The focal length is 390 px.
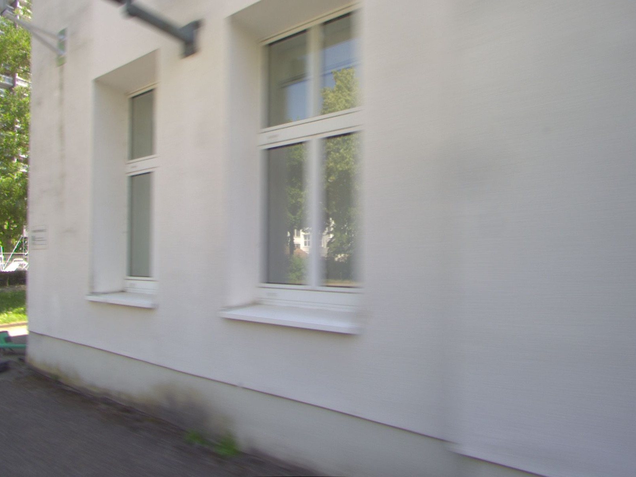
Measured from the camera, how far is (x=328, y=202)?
10.3 ft

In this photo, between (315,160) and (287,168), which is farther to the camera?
(287,168)

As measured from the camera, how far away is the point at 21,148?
14018 millimetres

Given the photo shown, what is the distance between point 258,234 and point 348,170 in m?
0.97

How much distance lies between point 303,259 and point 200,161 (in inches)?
49.6

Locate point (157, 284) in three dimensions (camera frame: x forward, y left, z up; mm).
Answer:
(4083, 1720, -468)

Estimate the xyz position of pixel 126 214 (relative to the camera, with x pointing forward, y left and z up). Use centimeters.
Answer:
(443, 223, 27)

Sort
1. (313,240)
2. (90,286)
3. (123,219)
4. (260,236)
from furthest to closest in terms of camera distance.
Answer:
(123,219), (90,286), (260,236), (313,240)

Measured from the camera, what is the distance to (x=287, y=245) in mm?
3795

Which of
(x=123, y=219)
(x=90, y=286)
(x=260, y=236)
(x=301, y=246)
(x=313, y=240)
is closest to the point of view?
(x=313, y=240)

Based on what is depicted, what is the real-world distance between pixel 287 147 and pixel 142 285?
2340 mm

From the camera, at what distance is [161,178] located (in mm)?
4078

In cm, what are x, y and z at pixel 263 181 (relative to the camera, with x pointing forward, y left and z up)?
(339, 48, 47)

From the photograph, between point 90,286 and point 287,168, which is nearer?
point 287,168

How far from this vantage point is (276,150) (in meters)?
3.29

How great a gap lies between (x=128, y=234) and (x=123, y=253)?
0.22 meters

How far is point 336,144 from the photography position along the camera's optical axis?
3.02m

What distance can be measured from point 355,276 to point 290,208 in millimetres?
931

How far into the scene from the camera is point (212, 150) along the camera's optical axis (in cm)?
315

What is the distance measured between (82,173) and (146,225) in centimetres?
89

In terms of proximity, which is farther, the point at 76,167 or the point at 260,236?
the point at 76,167

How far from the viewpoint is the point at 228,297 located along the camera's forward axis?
3.02 metres

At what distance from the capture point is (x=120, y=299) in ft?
14.2
